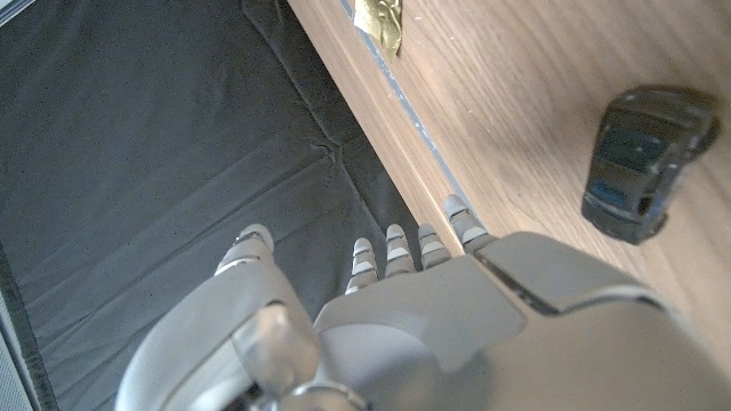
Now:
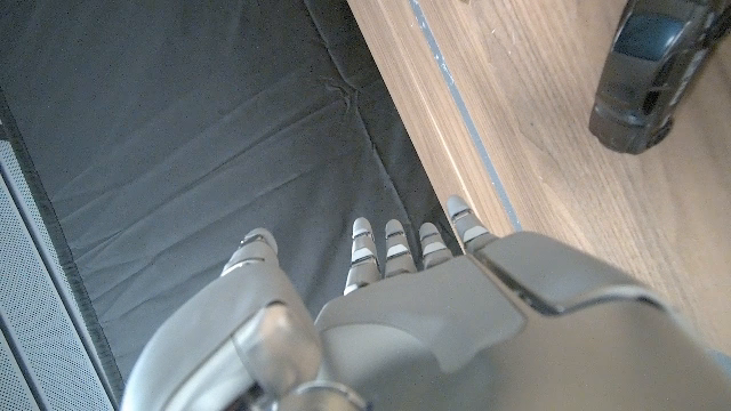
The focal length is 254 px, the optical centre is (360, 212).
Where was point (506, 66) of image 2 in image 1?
[487, 142]
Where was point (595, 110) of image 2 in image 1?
[586, 200]
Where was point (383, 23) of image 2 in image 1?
[362, 90]
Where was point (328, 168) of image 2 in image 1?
[317, 224]
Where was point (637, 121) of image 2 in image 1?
[633, 218]
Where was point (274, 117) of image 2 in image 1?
[260, 178]
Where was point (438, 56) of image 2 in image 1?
[417, 124]
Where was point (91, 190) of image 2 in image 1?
[64, 268]
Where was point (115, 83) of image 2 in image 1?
[96, 157]
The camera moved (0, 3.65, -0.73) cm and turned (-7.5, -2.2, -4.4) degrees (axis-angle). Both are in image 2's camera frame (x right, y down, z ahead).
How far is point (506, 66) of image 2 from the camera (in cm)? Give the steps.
Match in image 1: (487, 142)
Lens distortion: small, but non-square pixels can throw off triangulation
Depth by eye ≈ 20.3 cm
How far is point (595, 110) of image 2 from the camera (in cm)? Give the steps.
Match in image 1: (586, 200)
Lens distortion: small, but non-square pixels can throw off triangulation
Depth by eye ≈ 13.4 cm
